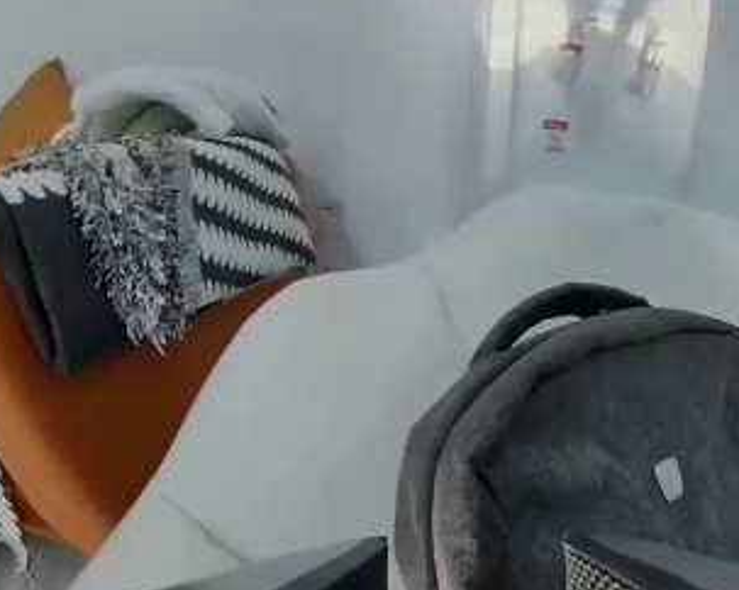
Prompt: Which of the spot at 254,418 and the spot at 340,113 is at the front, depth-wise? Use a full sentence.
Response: For the spot at 254,418 versus the spot at 340,113, closer to the camera is the spot at 254,418.

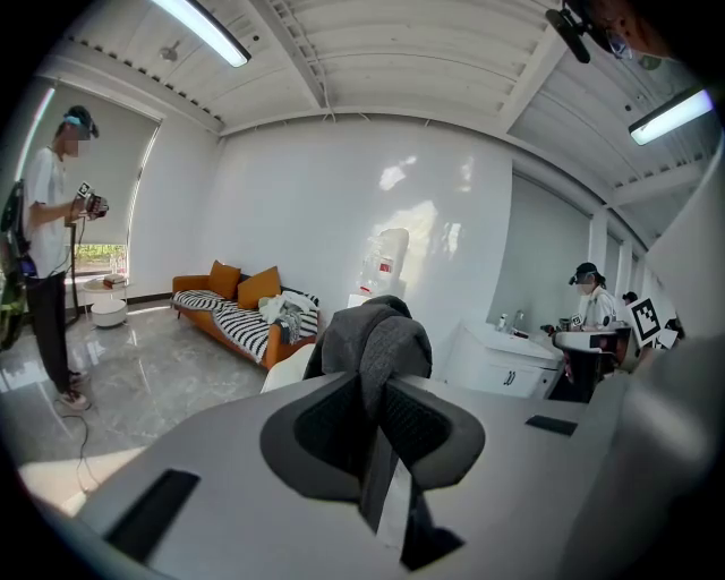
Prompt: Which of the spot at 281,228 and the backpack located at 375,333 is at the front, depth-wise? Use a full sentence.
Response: For the spot at 281,228 versus the backpack located at 375,333, closer to the camera is the backpack located at 375,333.

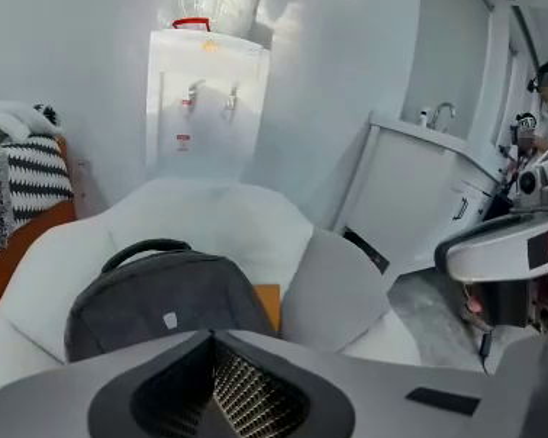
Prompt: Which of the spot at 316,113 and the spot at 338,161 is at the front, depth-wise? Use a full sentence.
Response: For the spot at 316,113 versus the spot at 338,161, closer to the camera is the spot at 316,113.

